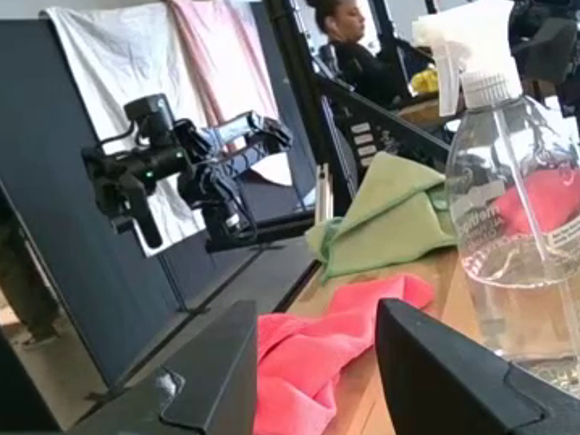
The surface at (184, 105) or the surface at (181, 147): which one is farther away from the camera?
the surface at (184, 105)
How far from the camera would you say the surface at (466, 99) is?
31.4cm
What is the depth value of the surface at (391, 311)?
9.9cm
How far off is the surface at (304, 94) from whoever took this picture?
79.5cm
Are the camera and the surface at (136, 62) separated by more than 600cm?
no
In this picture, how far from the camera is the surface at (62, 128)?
281.9cm
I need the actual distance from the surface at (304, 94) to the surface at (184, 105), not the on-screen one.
299.0cm
